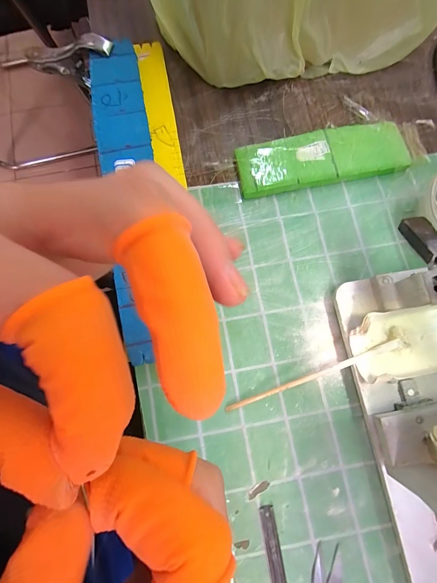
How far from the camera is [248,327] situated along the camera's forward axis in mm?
263

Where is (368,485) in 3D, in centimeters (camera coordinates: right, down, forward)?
(12.9, 16.6, 23.6)

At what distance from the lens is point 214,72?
0.997 ft

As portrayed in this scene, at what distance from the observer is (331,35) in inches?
11.57

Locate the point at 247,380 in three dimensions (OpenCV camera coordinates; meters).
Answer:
(0.026, 0.082, 0.253)

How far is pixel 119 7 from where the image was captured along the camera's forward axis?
35.7 centimetres

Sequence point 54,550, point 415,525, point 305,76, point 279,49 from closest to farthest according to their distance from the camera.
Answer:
point 54,550, point 415,525, point 279,49, point 305,76

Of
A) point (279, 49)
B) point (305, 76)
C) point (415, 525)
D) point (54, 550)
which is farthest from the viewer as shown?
point (305, 76)

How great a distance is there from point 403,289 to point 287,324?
10.0 centimetres

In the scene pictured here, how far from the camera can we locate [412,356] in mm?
236

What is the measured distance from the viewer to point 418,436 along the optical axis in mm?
207

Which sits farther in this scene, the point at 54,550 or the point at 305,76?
the point at 305,76

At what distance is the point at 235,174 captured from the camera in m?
0.30

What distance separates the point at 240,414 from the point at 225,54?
1.166ft

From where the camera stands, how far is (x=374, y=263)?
0.918 ft

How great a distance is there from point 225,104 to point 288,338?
0.888 feet

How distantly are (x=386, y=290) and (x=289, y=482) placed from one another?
18.6cm

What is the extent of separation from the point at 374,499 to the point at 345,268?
8.02 inches

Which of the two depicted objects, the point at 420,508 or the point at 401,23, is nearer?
the point at 420,508

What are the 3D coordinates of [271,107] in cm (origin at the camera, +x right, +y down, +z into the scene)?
(6.1, -21.3, 32.0)

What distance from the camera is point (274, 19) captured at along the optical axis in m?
0.27

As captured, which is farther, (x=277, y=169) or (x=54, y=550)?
(x=277, y=169)

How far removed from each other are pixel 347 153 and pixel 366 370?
22.1 cm
